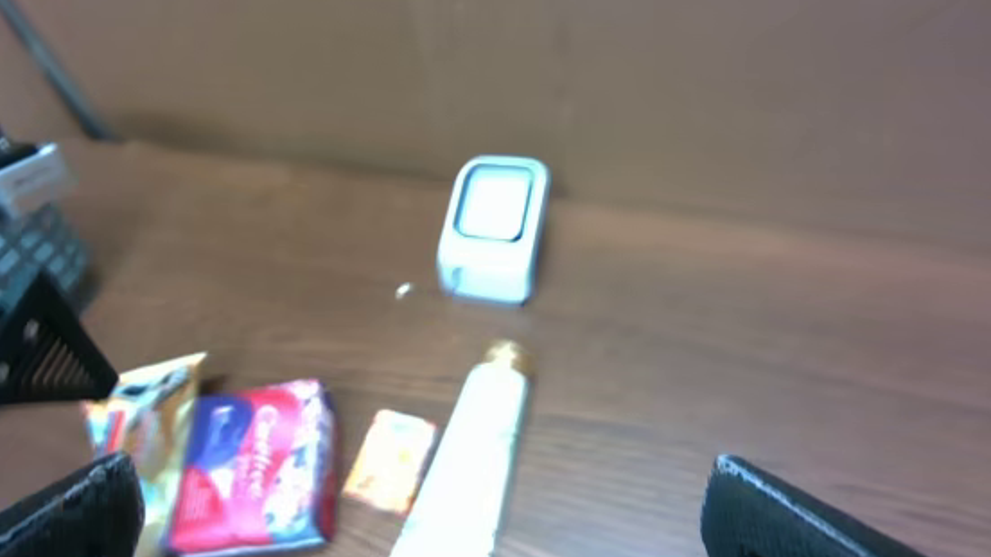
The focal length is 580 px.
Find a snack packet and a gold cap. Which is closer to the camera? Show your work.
Snack packet: pixel (257, 484), depth: about 44.8 cm
Gold cap: pixel (505, 354), depth: about 50.1 cm
Depths: 44.8 < 50.1
Closer to the camera: snack packet
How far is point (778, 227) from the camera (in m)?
0.587
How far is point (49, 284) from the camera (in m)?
0.263
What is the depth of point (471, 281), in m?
0.580
